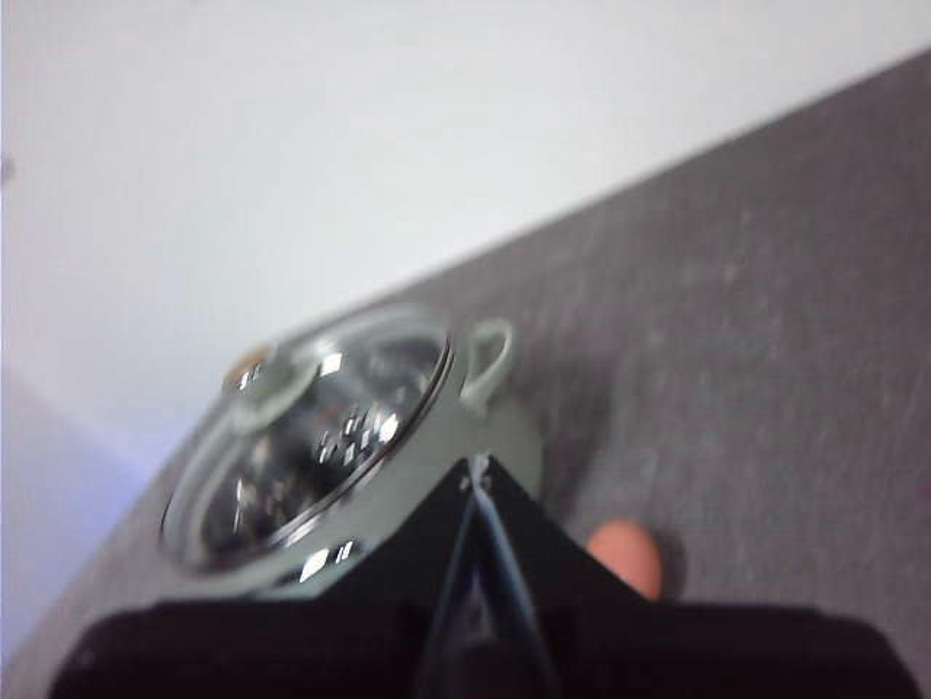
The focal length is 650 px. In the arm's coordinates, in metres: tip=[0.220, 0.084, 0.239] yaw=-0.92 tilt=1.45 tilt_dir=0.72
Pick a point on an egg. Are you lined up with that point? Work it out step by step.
Egg: pixel (630, 558)
Going straight down, the gripper lands: below the picture
Offset right in the picture ≈ -0.016 m
Offset up in the picture ≈ 0.143 m
Picture right, in the arm's axes = (cos(yaw), sin(yaw)) = (cos(-0.92), sin(-0.92)) = (0.606, -0.796)
Picture up, in the arm's axes = (-sin(yaw), cos(yaw)) = (0.796, 0.606)
Move = offset right × picture right + offset up × picture up = -0.016 × (0.606, -0.796) + 0.143 × (0.796, 0.606) = (0.104, 0.099) m
Target = tip + move = (0.220, 0.084) + (0.104, 0.099) = (0.324, 0.183) m
Distance to move = √(0.104² + 0.099²) = 0.144 m
Lined up (within 0.02 m)? 0.144 ≥ 0.02, so no
